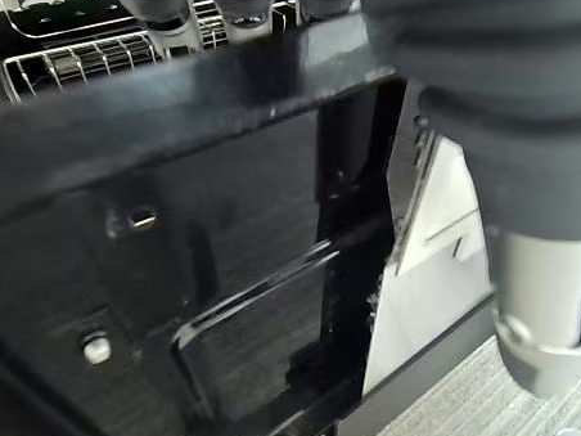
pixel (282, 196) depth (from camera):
4.8 in
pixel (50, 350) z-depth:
4.5 in
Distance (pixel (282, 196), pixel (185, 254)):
1.3 in
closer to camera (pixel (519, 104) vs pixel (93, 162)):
pixel (519, 104)
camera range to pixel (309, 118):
4.4 in
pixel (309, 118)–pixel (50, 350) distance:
3.7 in
